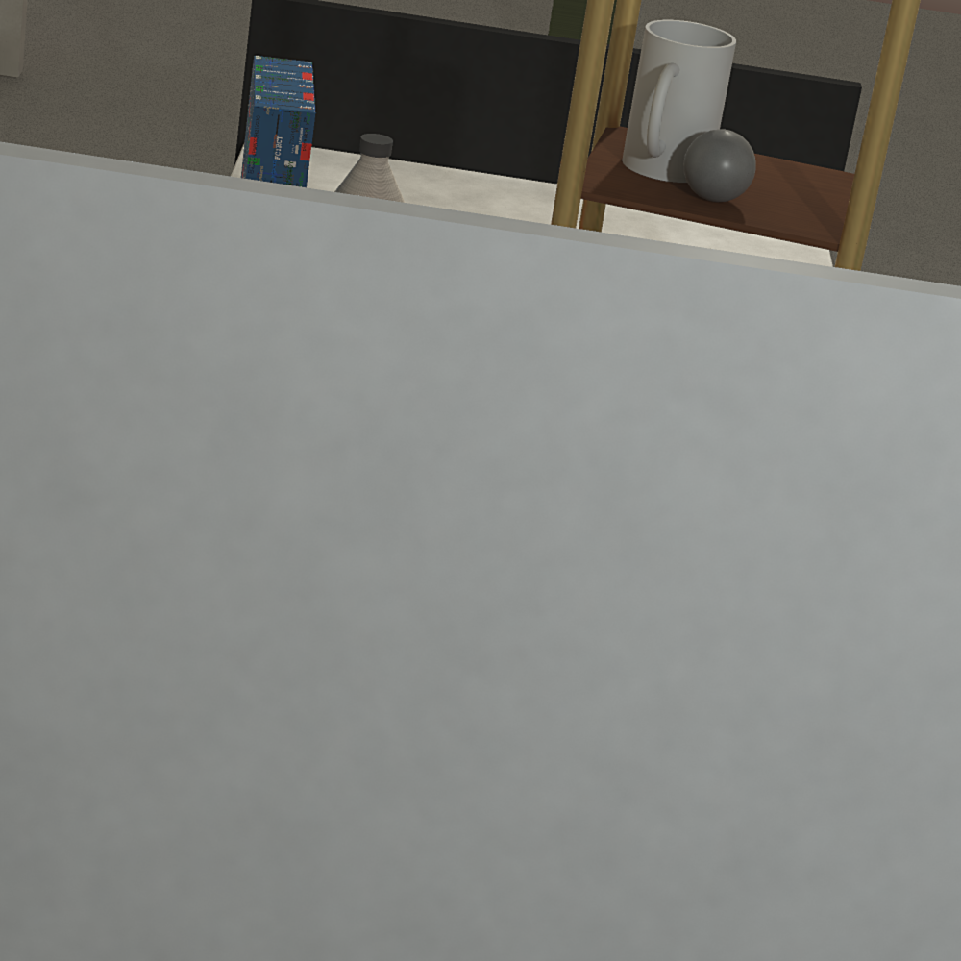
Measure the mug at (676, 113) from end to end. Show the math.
Real size: about 13.3 cm
Opposite edges: (665, 179), (692, 22)
Size in pixels = sqrt((692 - 665)^2 + (179 - 22)^2) = 159 px
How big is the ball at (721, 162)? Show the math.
Real size: about 5.6 cm
Opposite edges: (694, 191), (745, 139)
Size in pixels = sqrt((745 - 694)^2 + (191 - 139)^2) = 73 px
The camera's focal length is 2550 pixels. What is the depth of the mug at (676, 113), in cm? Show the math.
Distance = focal length * real size / size in pixels = 2550 * 13.3 / 159 = 213.3 cm
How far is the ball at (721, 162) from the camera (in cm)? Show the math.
Distance = focal length * real size / size in pixels = 2550 * 5.6 / 73 = 195.6 cm
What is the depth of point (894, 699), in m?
1.479
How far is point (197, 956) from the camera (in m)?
1.579
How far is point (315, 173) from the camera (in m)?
2.847
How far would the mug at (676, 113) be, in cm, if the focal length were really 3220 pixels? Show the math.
Distance = focal length * real size / size in pixels = 3220 * 13.3 / 159 = 269.3 cm
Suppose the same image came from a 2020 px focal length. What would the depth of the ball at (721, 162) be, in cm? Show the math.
Distance = focal length * real size / size in pixels = 2020 * 5.6 / 73 = 155.0 cm
